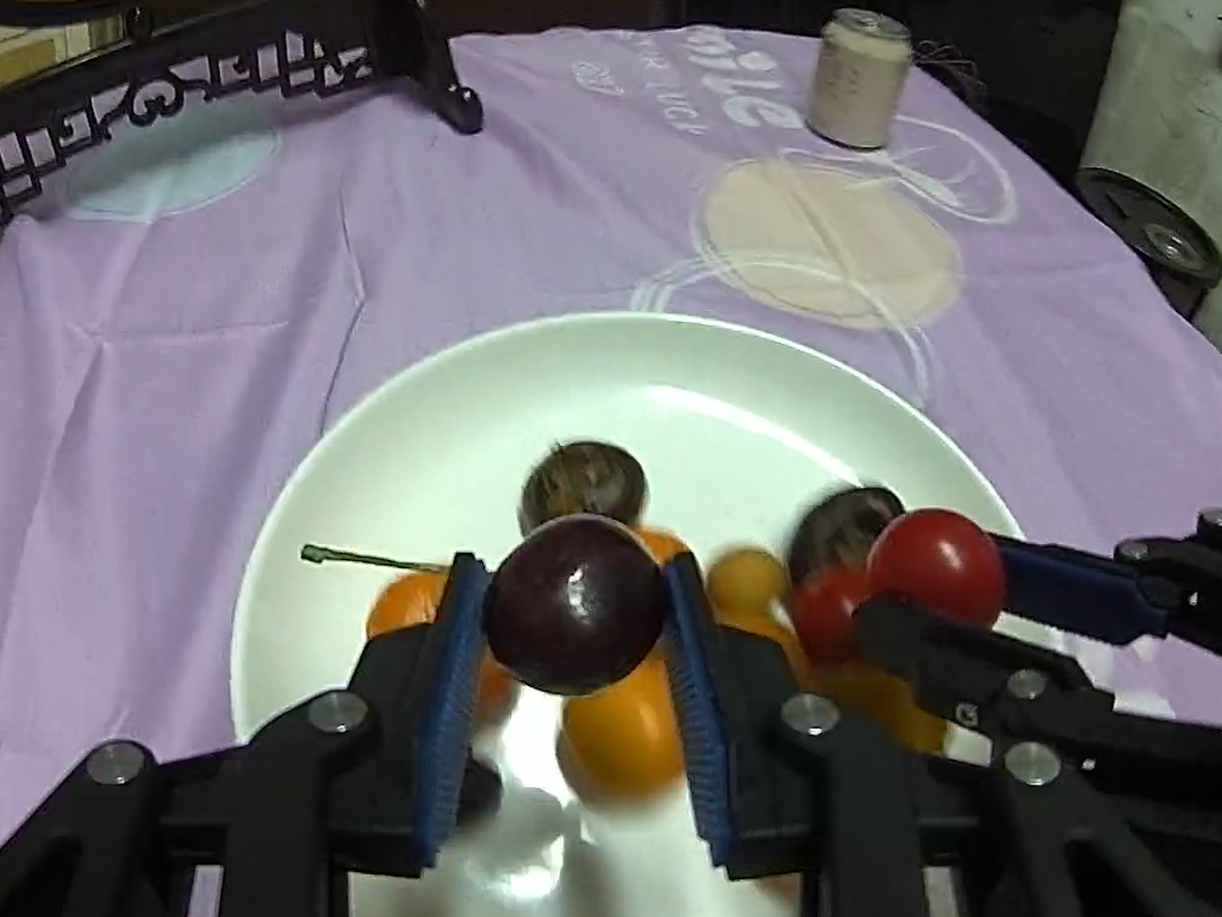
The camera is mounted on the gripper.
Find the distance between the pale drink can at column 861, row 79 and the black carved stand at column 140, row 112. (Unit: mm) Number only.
465
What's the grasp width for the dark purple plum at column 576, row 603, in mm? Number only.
27
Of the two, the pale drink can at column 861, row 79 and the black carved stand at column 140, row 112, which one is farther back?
pale drink can
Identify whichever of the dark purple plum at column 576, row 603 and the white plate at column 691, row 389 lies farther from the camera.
white plate
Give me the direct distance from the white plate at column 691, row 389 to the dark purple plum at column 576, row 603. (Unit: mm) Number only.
187
